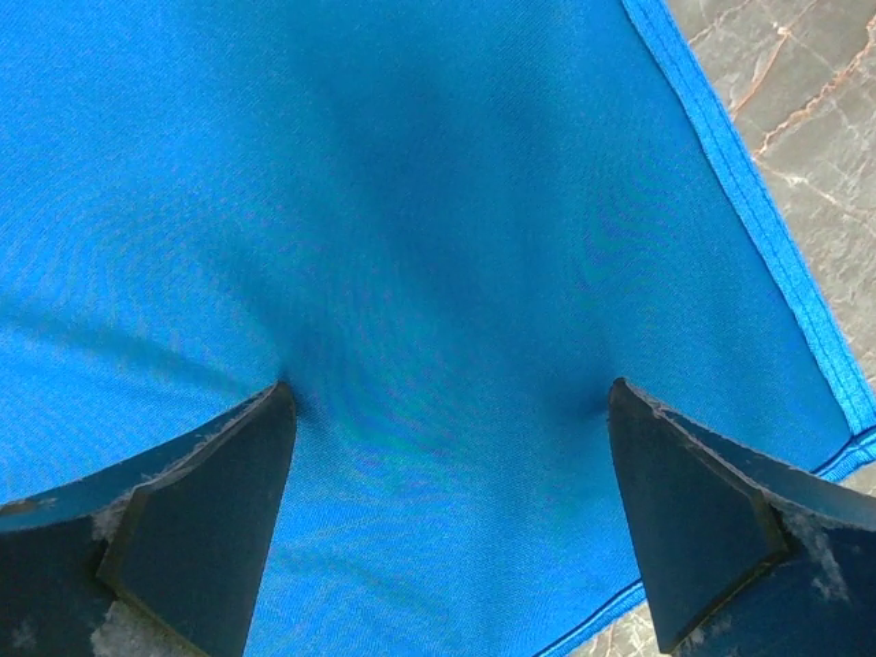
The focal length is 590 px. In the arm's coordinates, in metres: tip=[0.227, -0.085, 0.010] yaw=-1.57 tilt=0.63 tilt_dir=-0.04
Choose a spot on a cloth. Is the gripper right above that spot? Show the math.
Cloth: pixel (401, 204)
Going straight down, the gripper lands at: (450, 390)
Gap right in the picture: about -0.011 m
Gap up in the picture: about 0.047 m
Picture right, in the arm's axes = (cos(yaw), sin(yaw)) = (cos(-1.57), sin(-1.57)) = (0.001, -1.000)
Picture up, in the arm's axes = (-sin(yaw), cos(yaw)) = (1.000, 0.001)
Move = gap right * picture right + gap up * picture up = -0.011 * (0.001, -1.000) + 0.047 * (1.000, 0.001) = (0.047, 0.011) m
New position = tip + move = (0.227, -0.085) + (0.047, 0.011) = (0.274, -0.074) m
Distance to move = sqrt(0.047^2 + 0.011^2) = 0.048 m
Lined up (within 0.02 m)? 0.048 >= 0.02, so no
